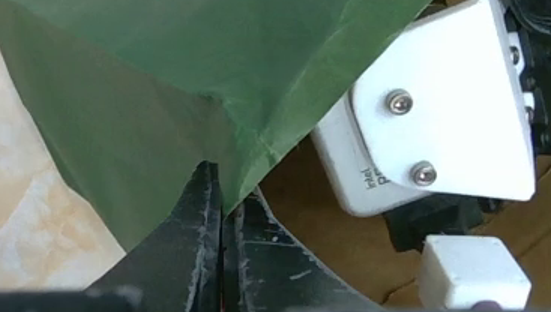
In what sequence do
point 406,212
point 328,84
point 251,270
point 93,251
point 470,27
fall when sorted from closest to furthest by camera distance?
point 251,270 → point 328,84 → point 470,27 → point 406,212 → point 93,251

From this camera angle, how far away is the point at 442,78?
0.465ft

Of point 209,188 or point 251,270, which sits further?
point 209,188

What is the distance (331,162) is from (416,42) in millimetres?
33

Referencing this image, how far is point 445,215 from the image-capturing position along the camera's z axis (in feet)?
0.522

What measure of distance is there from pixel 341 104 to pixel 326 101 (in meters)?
0.025

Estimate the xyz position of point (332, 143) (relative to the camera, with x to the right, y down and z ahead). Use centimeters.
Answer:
(1.2, -0.3, 14.8)

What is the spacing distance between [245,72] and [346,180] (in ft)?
0.140

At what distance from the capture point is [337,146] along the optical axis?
14.8 centimetres

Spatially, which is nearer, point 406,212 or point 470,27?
point 470,27

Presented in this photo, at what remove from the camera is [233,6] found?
13.6 cm

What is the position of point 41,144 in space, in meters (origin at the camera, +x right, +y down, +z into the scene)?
(-0.135, -0.006, 0.363)

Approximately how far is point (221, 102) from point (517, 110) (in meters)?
0.070

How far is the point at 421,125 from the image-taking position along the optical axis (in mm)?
145

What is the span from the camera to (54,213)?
0.355m

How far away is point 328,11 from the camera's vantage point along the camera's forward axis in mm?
118

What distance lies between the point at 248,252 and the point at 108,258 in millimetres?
277

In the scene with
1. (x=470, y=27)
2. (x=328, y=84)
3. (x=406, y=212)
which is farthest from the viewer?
(x=406, y=212)

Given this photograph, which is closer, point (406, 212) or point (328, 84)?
point (328, 84)

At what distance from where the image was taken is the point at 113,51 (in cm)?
15.0

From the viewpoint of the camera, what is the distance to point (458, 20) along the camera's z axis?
0.138 metres

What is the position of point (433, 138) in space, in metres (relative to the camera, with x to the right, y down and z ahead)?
(0.035, -0.004, 0.147)
